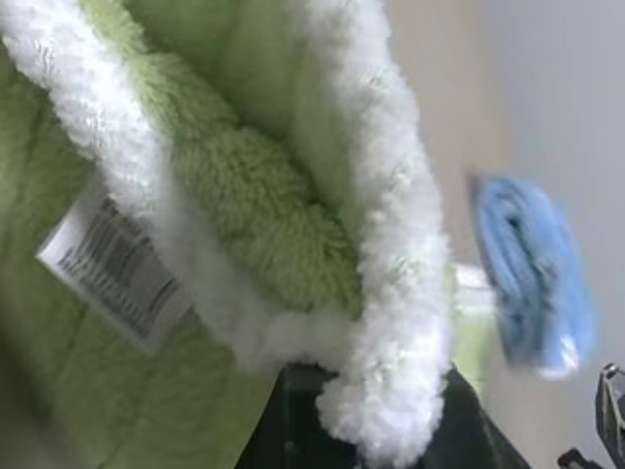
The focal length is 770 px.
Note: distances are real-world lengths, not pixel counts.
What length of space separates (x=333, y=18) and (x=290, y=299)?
0.032 meters

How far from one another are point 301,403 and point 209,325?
3.3 cm

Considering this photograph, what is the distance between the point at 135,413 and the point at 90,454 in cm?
1.5

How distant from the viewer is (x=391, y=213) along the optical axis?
0.074 m

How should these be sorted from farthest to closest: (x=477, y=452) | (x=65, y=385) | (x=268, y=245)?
(x=65, y=385)
(x=268, y=245)
(x=477, y=452)

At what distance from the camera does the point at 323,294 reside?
85mm

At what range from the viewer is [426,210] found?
7.6 cm

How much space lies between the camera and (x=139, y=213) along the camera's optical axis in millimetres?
102

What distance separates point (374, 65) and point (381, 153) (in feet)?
0.039

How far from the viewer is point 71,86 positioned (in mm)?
102

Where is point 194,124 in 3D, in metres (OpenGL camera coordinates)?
(-0.016, 0.015, -0.105)

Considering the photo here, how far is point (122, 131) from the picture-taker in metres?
0.102

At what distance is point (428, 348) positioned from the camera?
0.227ft

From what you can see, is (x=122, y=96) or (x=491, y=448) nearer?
(x=491, y=448)

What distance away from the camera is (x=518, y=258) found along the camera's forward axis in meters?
0.566

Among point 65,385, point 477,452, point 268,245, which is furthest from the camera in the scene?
point 65,385

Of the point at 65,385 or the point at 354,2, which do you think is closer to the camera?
the point at 354,2

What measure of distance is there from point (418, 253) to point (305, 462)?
0.072ft

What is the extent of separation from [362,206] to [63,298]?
72 mm

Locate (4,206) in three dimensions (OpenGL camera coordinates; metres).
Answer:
(-0.051, 0.005, -0.125)

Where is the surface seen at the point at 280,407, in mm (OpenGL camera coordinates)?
(-3, -16, -69)

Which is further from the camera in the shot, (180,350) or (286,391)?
(180,350)

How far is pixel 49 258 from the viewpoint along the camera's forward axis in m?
0.123
